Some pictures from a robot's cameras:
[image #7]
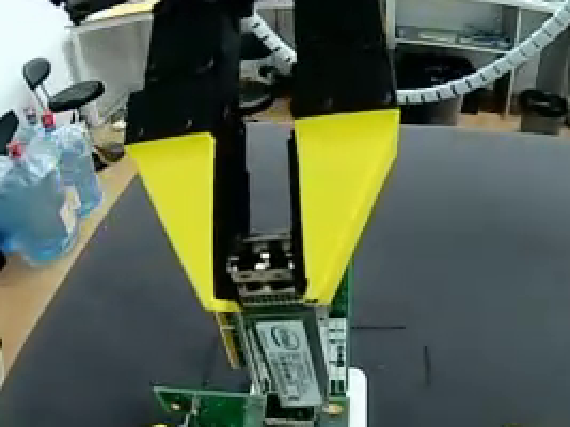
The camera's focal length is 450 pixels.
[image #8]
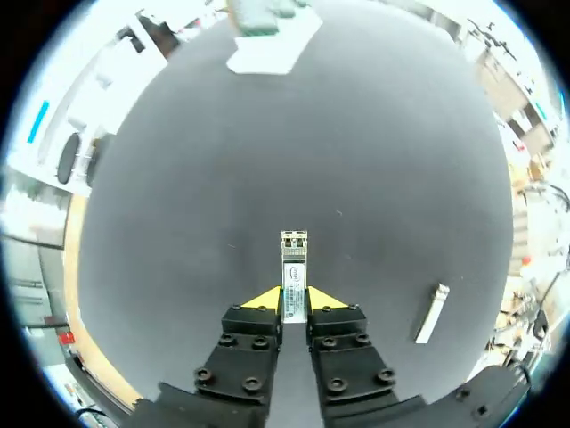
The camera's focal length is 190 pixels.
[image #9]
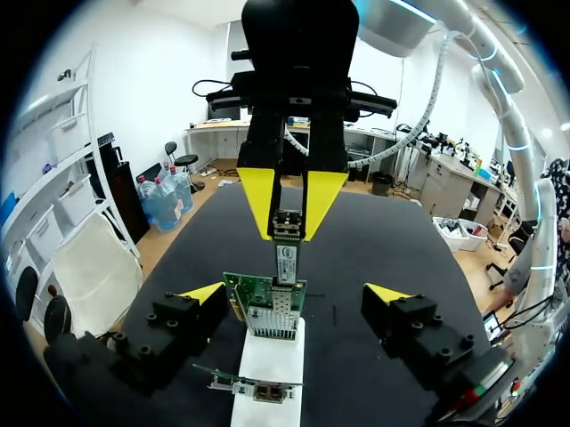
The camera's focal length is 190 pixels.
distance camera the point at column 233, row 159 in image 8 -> The distance between the lens and the point at column 233, row 159 in image 8 is 0.16 m.
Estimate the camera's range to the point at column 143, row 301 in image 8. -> The depth of the point at column 143, row 301 in image 8 is 0.14 m.
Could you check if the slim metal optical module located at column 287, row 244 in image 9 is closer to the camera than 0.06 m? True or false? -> false
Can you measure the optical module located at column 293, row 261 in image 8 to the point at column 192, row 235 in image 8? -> From the optical module located at column 293, row 261 in image 8 to the point at column 192, row 235 in image 8 it is 0.10 m.
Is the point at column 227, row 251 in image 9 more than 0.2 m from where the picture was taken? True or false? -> true
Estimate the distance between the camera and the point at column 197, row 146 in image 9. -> The picture puts the point at column 197, row 146 in image 9 at a depth of 2.54 m.
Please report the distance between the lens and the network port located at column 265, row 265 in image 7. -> Along the camera's viewing axis, the network port located at column 265, row 265 in image 7 is 0.10 m out.
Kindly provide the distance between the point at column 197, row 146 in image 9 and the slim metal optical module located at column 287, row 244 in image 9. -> A straight line from the point at column 197, row 146 in image 9 to the slim metal optical module located at column 287, row 244 in image 9 would be 3.09 m long.
